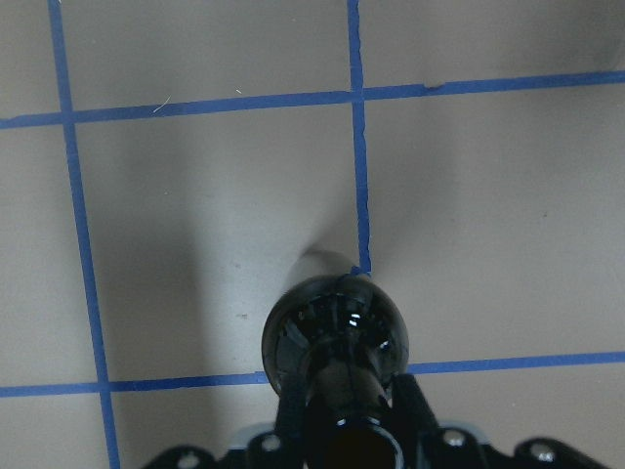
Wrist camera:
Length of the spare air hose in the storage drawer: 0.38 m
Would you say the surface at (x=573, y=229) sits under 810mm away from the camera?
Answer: Yes.
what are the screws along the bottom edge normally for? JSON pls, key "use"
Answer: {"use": "fastening parts together"}
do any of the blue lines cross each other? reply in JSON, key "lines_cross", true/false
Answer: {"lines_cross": true}
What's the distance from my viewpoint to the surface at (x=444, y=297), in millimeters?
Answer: 391mm.
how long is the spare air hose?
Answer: 0.38 m
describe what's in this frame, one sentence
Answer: A shiny black round-ended tool or object sits at the bottom centre, in front of a dark mount with screws, over a plain grey surface marked with a grid of blue lines.
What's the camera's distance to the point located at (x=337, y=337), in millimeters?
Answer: 195mm.
